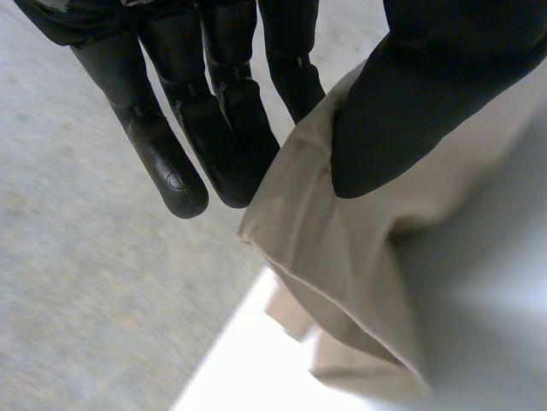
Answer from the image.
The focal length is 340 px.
Estimate depth: pixel 135,396. A rough figure will do. 559 mm
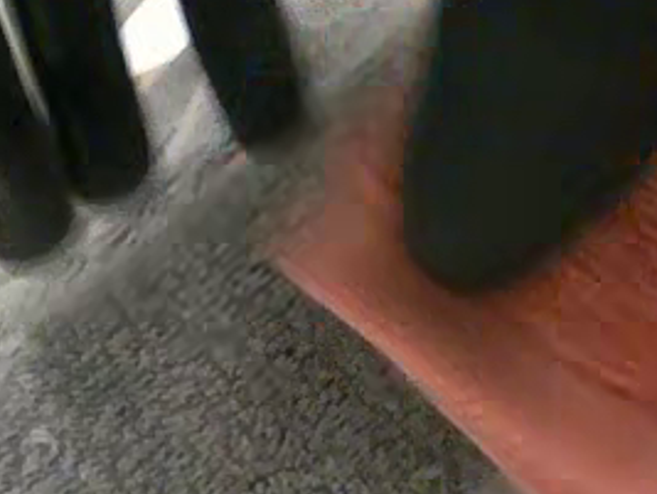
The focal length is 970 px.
Estimate depth: pixel 232,261. A rough figure will do. 163 mm
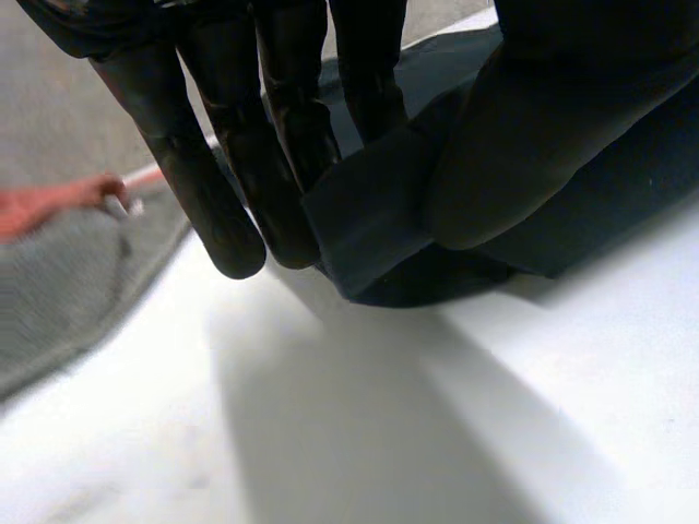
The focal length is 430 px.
Estimate depth: pixel 72,297. A rough figure will do. 248 mm
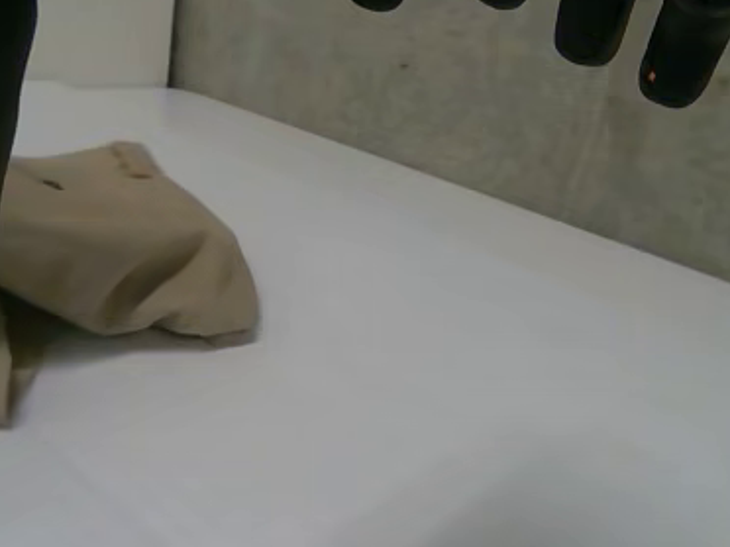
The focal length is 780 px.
Estimate depth: the garment seen at 101,246. A rough figure will do. 346 mm
